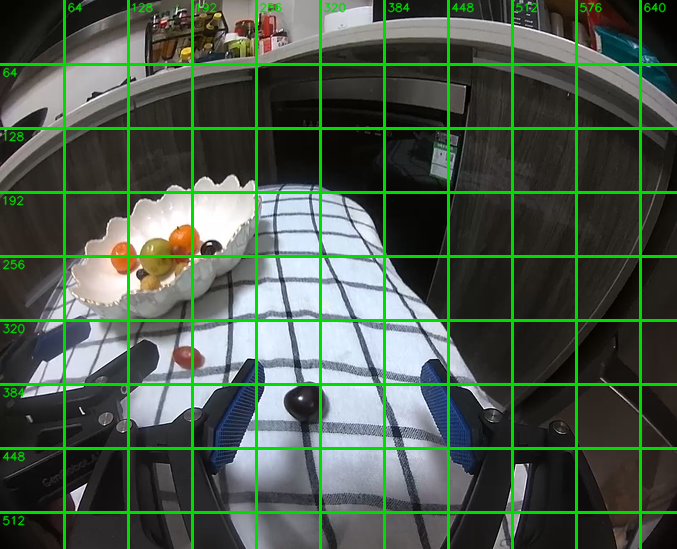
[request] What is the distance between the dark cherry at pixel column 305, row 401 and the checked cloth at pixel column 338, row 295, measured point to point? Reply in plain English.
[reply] The distance from the dark cherry at pixel column 305, row 401 to the checked cloth at pixel column 338, row 295 is 11.7cm.
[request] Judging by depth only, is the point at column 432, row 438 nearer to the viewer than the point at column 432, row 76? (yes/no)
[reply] yes
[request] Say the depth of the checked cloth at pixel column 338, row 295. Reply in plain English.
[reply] The checked cloth at pixel column 338, row 295 sits 25.1cm from the camera.
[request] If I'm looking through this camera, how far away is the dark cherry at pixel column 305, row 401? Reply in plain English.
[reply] Along the camera's viewing axis, the dark cherry at pixel column 305, row 401 is 15.7cm out.
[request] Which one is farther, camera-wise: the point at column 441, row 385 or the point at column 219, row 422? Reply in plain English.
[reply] Of the point at column 441, row 385 and the point at column 219, row 422, the one sitting further away is the point at column 441, row 385.
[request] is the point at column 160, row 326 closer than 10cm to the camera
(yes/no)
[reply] no
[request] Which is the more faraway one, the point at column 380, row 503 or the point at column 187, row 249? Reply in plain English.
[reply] Measured from the camera, the farther of the point at column 380, row 503 and the point at column 187, row 249 is the point at column 187, row 249.
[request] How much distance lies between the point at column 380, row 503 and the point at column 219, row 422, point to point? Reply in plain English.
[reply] The point at column 380, row 503 and the point at column 219, row 422 are 10.7cm apart.
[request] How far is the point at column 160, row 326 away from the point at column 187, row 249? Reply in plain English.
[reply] From the point at column 160, row 326 to the point at column 187, row 249 it is 11.5cm.
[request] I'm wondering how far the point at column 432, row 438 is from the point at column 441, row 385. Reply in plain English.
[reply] The real-world distance between the point at column 441, row 385 and the point at column 432, row 438 is approximately 7.3cm.
